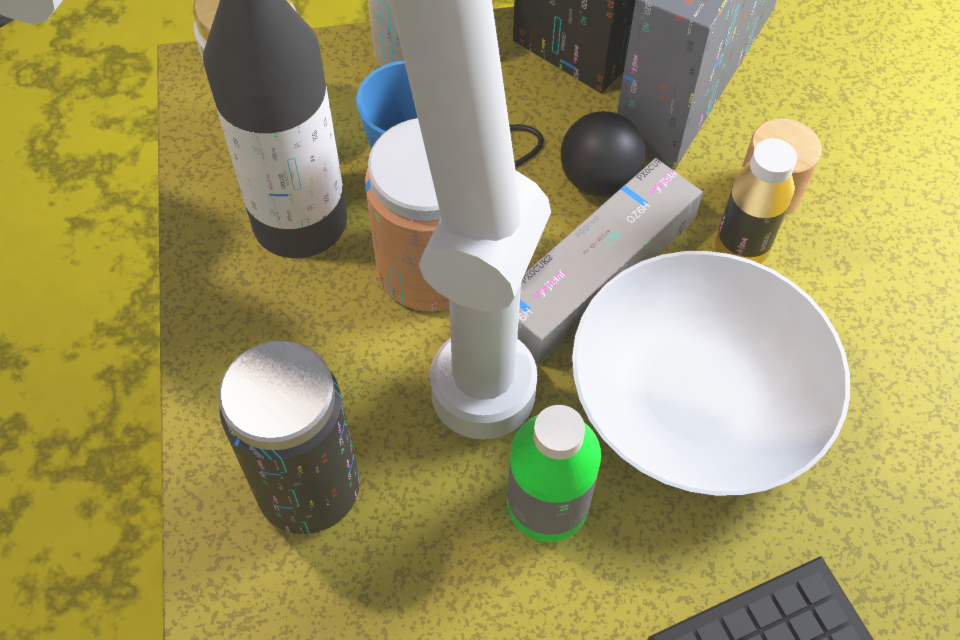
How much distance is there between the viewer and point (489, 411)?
0.772 meters

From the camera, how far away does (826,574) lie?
73.6 cm

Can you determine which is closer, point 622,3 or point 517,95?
point 622,3

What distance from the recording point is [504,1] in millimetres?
1991

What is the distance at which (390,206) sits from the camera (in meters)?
0.750

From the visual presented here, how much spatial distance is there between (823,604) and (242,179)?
0.492 meters

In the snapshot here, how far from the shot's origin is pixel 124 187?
178.0 centimetres

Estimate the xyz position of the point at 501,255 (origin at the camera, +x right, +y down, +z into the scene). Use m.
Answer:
(0.012, -0.035, 0.612)

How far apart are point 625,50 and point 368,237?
0.274 m

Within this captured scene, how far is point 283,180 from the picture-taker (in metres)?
0.791

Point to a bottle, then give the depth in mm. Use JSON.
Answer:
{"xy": [552, 474], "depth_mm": 681}

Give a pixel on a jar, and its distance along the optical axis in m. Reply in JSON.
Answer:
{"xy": [290, 435], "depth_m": 0.635}

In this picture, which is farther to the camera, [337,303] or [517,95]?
[517,95]

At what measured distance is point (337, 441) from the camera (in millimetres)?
677

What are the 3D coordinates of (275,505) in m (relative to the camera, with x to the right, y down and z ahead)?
(-0.130, 0.118, 0.716)

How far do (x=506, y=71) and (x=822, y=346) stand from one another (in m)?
0.366

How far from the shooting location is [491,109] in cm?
53.6

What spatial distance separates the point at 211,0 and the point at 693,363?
0.437m

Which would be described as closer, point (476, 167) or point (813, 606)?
point (476, 167)
